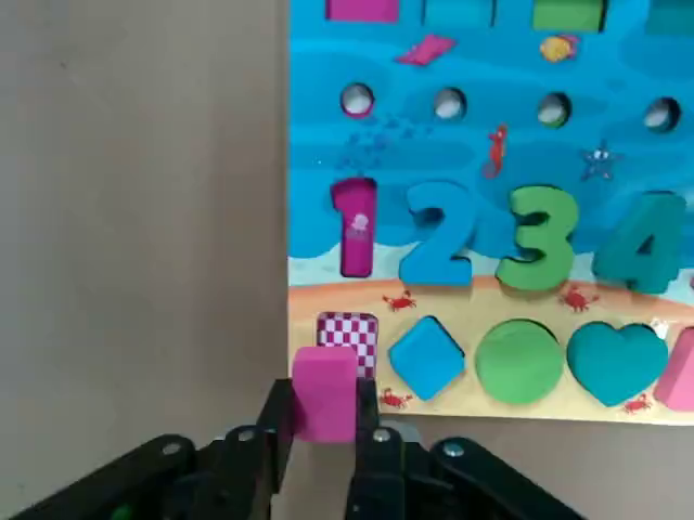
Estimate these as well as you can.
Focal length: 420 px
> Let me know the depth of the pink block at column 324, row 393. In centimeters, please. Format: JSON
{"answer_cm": 14.7}
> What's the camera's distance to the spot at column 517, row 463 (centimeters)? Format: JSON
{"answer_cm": 18.8}
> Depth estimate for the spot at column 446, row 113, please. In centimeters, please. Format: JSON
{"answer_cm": 15.0}
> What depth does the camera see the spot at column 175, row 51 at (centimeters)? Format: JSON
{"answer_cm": 14.9}
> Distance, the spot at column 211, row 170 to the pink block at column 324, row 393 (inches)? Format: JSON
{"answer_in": 3.6}
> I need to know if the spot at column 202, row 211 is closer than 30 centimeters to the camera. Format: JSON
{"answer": true}
